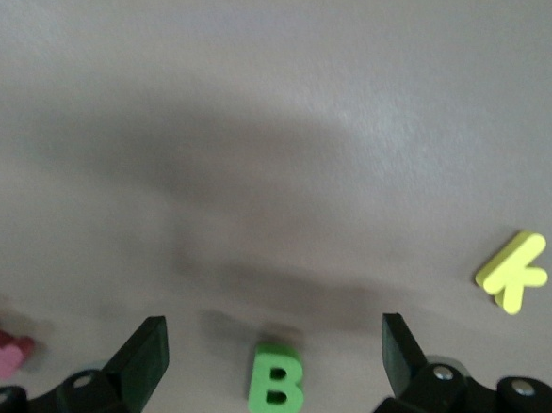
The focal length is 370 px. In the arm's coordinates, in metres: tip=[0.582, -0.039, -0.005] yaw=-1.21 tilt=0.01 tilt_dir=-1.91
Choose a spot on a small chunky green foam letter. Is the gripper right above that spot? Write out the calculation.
Small chunky green foam letter: pixel (275, 389)
Spot straight below the gripper: (275, 319)
Error right in the image ≈ -0.001 m
Error up in the image ≈ -0.030 m
Image right, in the arm's axes = (cos(yaw), sin(yaw)) = (cos(-1.21), sin(-1.21)) = (0.353, -0.936)
Image up, in the arm's axes = (-sin(yaw), cos(yaw)) = (0.936, 0.353)
Move = error right × image right + error up × image up = -0.001 × (0.353, -0.936) + (-0.030) × (0.936, 0.353) = (-0.028, -0.010) m
New position = tip + move = (0.582, -0.039) + (-0.028, -0.010) = (0.554, -0.049) m
Length of the move = √((-0.028)² + (-0.010)²) = 0.030 m
Lined up (within 0.02 m)? 0.030 ≥ 0.02, so no
